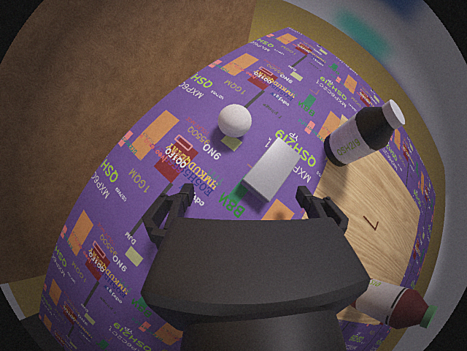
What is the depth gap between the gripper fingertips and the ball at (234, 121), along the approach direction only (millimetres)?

37

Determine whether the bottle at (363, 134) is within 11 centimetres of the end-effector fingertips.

no

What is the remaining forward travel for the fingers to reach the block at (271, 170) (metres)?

0.022

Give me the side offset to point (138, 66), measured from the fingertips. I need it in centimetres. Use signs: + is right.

-20.5

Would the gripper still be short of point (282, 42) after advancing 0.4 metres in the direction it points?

no

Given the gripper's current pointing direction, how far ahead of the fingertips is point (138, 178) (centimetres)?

2.1

